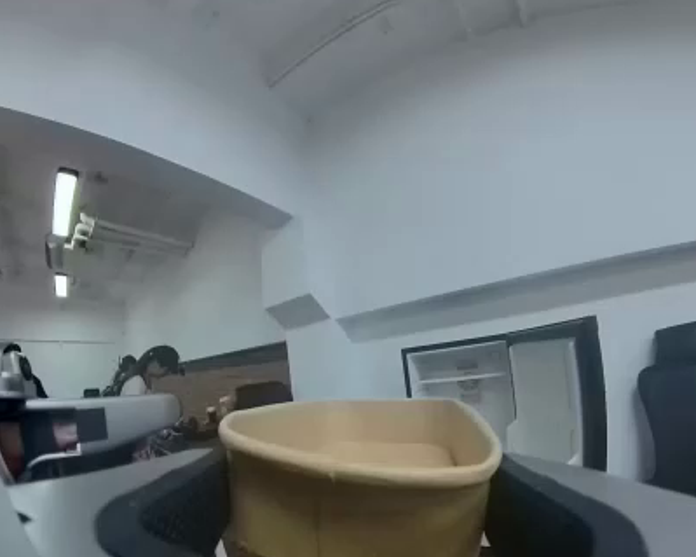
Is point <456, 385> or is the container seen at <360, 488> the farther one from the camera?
point <456, 385>
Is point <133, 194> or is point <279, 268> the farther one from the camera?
point <133, 194>
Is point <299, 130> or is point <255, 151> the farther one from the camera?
point <299, 130>
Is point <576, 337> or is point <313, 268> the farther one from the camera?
point <313, 268>
